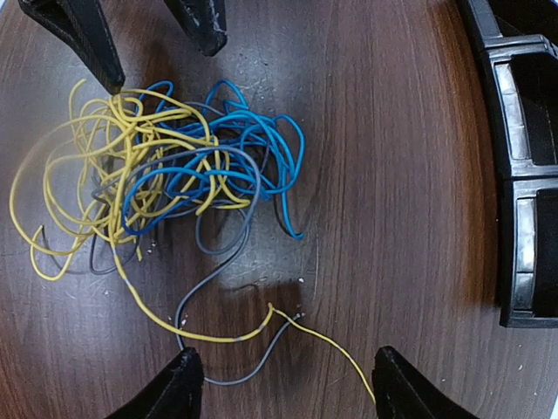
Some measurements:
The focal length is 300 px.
how far is it pixel (x=308, y=223) to pixel (x=298, y=373)
a: 2 in
b: 4 in
b
distance camera pixel (x=314, y=104)
a: 14 in
b: 4 in
c: 7 in
d: 2 in
c
need distance pixel (x=207, y=304) to pixel (x=61, y=222)
a: 3 in
b: 4 in
b
Which object lies further away from the lens, pixel (x=207, y=304) or pixel (x=445, y=246)?
a: pixel (x=207, y=304)
b: pixel (x=445, y=246)
b
